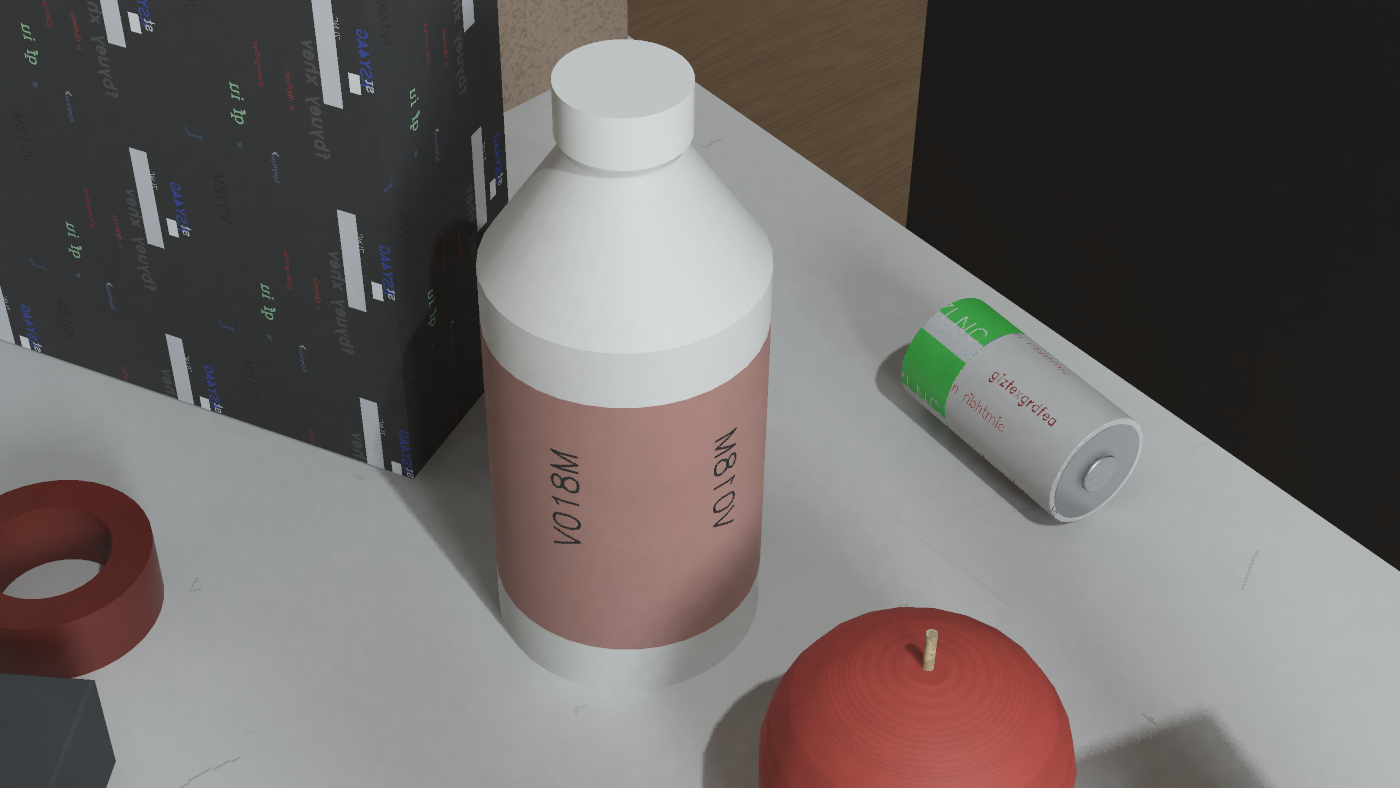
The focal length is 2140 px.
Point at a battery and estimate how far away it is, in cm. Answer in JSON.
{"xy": [1021, 409], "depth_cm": 55.9}
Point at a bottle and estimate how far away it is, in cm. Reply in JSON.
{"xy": [626, 384], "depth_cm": 45.7}
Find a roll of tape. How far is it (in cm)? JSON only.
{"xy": [92, 609], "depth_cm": 51.5}
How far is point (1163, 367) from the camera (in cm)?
94.0
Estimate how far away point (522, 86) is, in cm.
71.0
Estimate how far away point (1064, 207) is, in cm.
94.9
